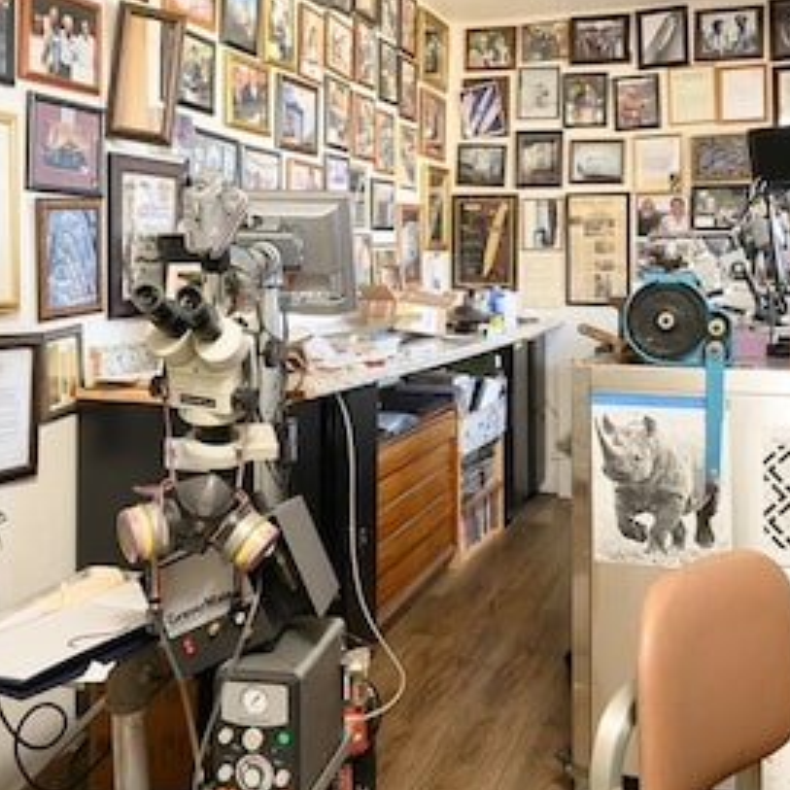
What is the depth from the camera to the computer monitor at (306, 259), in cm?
193.8
